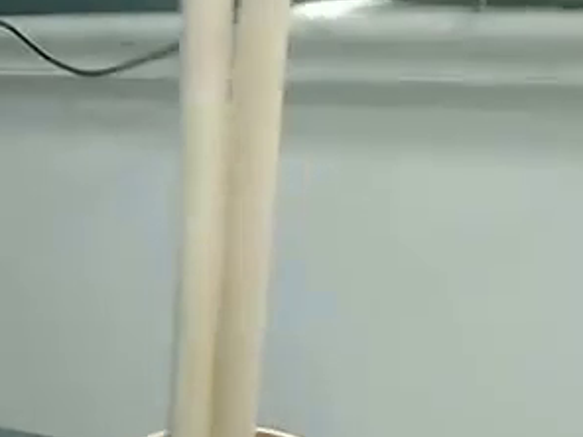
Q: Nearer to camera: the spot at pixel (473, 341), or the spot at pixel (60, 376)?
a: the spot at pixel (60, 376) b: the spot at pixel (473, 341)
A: b
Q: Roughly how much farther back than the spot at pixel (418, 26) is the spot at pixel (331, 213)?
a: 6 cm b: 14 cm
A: a
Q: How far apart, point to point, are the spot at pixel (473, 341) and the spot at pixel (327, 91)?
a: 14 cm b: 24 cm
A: a
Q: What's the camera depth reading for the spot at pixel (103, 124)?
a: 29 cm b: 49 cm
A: b
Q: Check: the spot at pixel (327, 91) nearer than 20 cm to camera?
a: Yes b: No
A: b
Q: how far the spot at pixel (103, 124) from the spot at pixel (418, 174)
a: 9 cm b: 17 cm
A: b
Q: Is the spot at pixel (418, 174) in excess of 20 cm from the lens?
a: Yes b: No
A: a
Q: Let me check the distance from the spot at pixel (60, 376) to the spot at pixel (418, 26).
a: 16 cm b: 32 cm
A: b
